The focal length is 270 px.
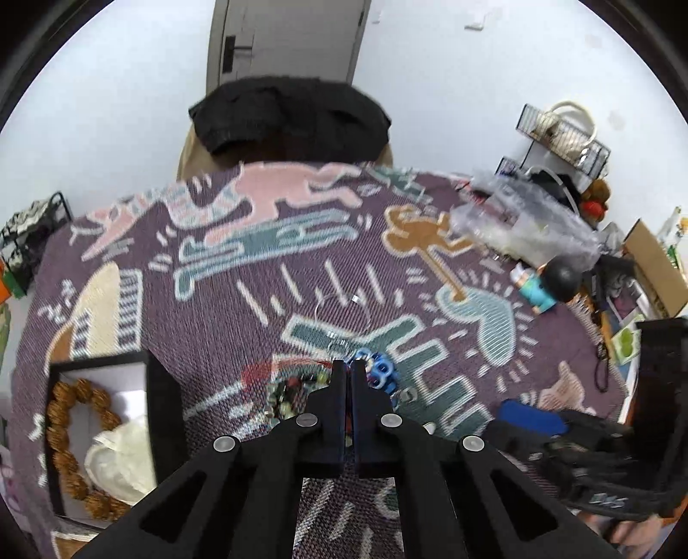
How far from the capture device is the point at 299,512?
0.13 meters

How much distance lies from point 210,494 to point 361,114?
2.182 feet

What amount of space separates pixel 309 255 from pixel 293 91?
1.513 ft

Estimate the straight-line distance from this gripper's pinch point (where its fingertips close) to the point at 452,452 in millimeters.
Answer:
73

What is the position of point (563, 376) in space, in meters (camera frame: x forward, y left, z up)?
(0.233, -0.265, -0.095)

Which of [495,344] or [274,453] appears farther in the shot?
[495,344]

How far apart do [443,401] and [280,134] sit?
57.3 cm

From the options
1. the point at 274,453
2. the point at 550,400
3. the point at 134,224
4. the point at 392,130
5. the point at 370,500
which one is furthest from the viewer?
the point at 392,130

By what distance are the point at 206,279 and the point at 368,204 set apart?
0.26 metres

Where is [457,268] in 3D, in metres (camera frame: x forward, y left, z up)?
(0.320, -0.144, 0.039)

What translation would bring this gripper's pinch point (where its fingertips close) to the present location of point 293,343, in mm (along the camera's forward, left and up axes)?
(84, 43, -2)

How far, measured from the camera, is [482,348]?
0.24 meters

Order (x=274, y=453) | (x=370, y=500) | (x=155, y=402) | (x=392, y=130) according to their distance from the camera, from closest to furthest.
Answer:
(x=274, y=453)
(x=155, y=402)
(x=370, y=500)
(x=392, y=130)

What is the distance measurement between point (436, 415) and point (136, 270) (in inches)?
13.22

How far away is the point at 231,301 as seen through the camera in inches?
8.99

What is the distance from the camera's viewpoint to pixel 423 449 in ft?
0.21

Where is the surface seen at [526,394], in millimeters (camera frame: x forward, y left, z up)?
(213, -185, -97)

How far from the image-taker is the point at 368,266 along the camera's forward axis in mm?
290

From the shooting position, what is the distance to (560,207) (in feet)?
1.05

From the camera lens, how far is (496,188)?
1.235 feet

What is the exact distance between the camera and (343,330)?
23.2 cm

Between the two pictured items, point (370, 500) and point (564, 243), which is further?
point (564, 243)

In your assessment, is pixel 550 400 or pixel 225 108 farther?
pixel 225 108

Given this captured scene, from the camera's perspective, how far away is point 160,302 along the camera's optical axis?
21.1 centimetres

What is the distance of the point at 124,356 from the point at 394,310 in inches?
9.11

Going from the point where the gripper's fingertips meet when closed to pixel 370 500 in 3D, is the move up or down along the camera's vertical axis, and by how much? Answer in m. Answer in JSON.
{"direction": "down", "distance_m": 0.103}

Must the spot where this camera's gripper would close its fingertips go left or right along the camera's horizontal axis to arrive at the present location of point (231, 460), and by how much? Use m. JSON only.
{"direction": "left", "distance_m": 0.031}
